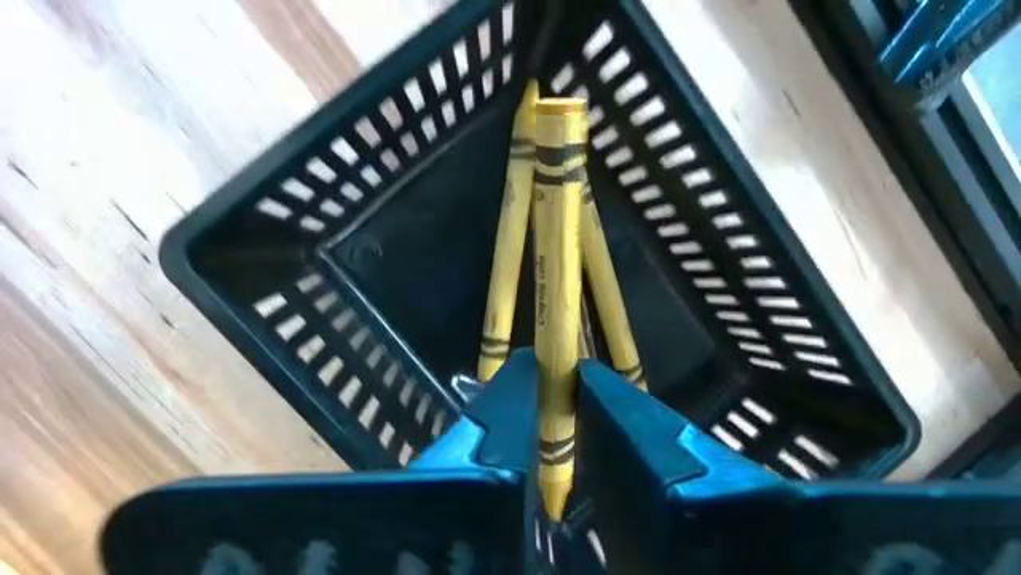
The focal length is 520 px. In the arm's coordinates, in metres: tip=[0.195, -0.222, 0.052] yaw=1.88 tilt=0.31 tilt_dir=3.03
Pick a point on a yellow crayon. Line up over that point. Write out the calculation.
Yellow crayon: at (512, 229)
Spot straight below the gripper: (530, 332)
Offset right in the image ≈ -0.005 m
Offset up in the image ≈ 0.032 m
Image right, in the arm's axes = (cos(yaw), sin(yaw)) = (cos(1.88), sin(1.88)) = (-0.304, 0.953)
Image up, in the arm's axes = (-sin(yaw), cos(yaw)) = (-0.953, -0.304)
Move = offset right * image right + offset up * image up = -0.005 * (-0.304, 0.953) + 0.032 * (-0.953, -0.304) = (-0.029, -0.014) m
New position = tip + move = (0.195, -0.222) + (-0.029, -0.014) = (0.166, -0.236) m
Distance to move = sqrt((-0.029)^2 + (-0.014)^2) = 0.032 m
Lined up before moving (within 0.02 m)? 0.032 >= 0.02, so no
